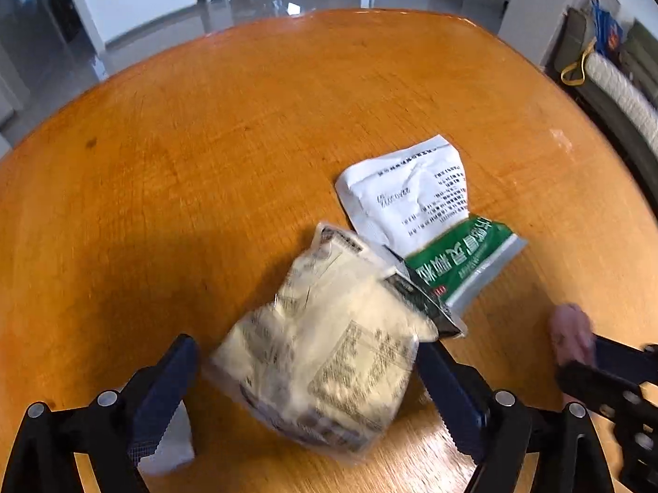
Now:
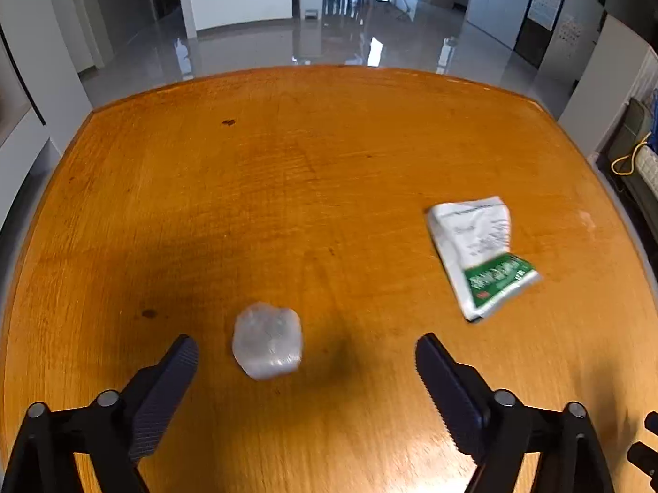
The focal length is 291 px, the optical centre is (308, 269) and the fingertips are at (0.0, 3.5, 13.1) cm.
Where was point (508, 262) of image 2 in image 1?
[472, 236]
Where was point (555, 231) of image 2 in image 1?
[526, 164]
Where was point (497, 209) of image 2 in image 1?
[442, 154]
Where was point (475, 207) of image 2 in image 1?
[407, 158]
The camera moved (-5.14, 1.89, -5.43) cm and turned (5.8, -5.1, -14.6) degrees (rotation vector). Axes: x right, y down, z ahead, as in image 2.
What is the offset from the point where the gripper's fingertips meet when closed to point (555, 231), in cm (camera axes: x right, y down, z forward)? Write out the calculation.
Same point in image 1: (526, 164)
Lens distortion: too large to triangulate
Estimated depth ≈ 20.4 cm
Right of the camera ≈ 24.1 cm
Down from the camera ≈ -3.7 cm
Offset = (right, down, depth) - fingertips = (24.1, -3.7, 20.4) - (0.0, 3.5, 13.1) = (24.1, -7.2, 7.3) cm
Would the fingertips close on that exact spot? no
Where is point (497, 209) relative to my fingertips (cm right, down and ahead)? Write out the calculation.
Same point in image 1: (442, 154)
Lens distortion: too large to triangulate
Estimated depth ≈ 18.5 cm
Right of the camera ≈ 14.5 cm
Down from the camera ≈ -4.6 cm
Offset = (right, down, depth) - fingertips = (14.5, -4.6, 18.5) - (0.0, 3.5, 13.1) = (14.5, -8.1, 5.4) cm
Would the fingertips close on that exact spot? no
